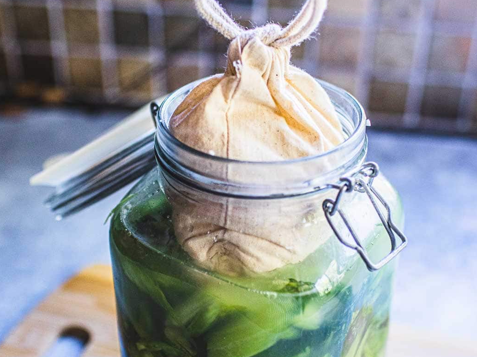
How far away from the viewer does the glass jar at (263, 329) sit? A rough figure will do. Around 0.51 metres
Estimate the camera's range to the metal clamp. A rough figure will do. Around 0.57 metres
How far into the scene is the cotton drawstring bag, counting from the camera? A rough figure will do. Around 0.51 metres
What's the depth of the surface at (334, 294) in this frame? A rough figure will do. Around 0.52 metres
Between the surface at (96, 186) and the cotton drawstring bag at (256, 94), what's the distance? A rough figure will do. Around 0.13 metres
